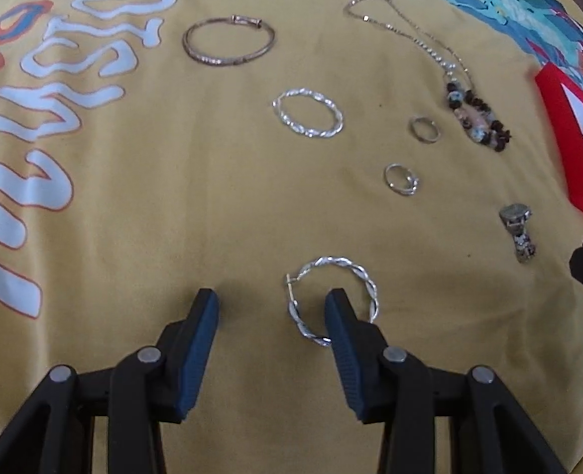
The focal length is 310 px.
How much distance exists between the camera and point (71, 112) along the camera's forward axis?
13.1 cm

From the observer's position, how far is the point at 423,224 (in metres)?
0.153

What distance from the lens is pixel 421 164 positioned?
0.170 metres

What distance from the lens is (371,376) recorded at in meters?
0.075

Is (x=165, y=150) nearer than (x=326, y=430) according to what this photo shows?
No

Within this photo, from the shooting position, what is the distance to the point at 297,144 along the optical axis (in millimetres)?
156

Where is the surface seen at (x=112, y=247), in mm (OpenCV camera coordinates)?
(-74, 5, 114)

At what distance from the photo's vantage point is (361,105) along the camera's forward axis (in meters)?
0.179

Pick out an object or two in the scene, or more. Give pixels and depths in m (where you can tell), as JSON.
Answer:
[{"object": "beaded bracelet", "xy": [477, 118]}, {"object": "thin chain necklace", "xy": [396, 21]}, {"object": "twisted silver hoop", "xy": [374, 293]}, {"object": "rose-gold bangle", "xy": [229, 39]}, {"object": "yellow bedspread", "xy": [155, 199], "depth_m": 0.127}]

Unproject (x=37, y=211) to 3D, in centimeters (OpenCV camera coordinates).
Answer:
(-11.8, -1.0, 10.8)

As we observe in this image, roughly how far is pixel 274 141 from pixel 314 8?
0.545 ft

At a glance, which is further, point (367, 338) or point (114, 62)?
point (114, 62)

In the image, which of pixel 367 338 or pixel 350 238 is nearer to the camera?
pixel 367 338

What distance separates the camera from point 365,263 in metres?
0.138

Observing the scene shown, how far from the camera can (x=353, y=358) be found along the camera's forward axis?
0.082 metres

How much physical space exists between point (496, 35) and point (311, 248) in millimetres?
425

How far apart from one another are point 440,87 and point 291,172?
0.158 metres

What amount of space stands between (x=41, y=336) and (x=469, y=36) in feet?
1.481
